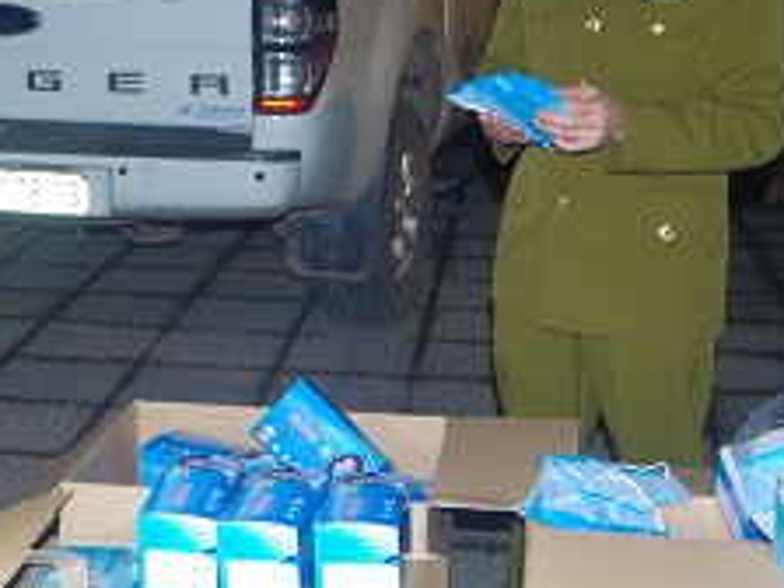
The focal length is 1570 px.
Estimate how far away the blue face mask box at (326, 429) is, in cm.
213.4
